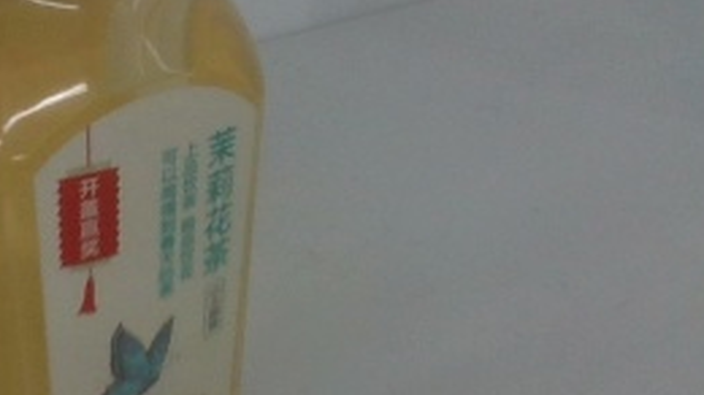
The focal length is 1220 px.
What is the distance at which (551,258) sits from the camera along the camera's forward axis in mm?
393

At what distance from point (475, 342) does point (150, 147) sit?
0.584ft

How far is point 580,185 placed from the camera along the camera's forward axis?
43.3 centimetres

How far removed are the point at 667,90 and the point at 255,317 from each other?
224 millimetres

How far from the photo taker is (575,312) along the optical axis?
0.369 meters

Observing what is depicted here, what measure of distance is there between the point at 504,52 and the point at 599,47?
4.2 cm

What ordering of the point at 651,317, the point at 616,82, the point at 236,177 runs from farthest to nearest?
the point at 616,82 → the point at 651,317 → the point at 236,177

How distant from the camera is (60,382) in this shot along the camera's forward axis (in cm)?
21.0

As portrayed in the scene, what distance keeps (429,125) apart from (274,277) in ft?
0.374

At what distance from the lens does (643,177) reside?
1.450 feet

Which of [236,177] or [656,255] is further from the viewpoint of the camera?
[656,255]

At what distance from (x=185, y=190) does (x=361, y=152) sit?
0.775ft

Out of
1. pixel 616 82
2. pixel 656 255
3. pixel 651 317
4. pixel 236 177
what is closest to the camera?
pixel 236 177

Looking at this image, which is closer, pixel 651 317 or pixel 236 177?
pixel 236 177

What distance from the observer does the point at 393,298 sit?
0.366m

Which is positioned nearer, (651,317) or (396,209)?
(651,317)

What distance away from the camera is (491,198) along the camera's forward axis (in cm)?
42.0

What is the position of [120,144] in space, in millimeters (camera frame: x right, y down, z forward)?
(-36, -8, 192)

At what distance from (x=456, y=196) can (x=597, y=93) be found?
0.335ft

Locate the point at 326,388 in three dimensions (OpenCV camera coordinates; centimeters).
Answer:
(-0.7, 5.1, 32.8)

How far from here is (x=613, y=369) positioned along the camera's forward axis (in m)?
0.348

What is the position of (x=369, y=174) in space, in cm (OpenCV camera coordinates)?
(0.6, -0.8, 42.6)

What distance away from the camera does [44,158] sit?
7.35 inches
